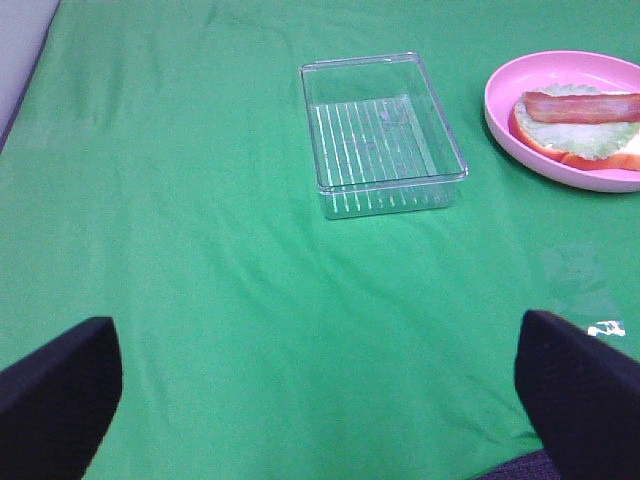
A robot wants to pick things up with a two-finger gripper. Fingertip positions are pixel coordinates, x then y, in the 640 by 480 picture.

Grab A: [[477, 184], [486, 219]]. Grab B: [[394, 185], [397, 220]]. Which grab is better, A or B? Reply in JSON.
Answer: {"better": "B", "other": "slips"}

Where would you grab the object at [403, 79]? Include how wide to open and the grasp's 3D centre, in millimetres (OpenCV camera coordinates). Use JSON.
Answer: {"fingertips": [[291, 166], [336, 157]], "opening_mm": 47, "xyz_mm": [-4, -57, 500]}

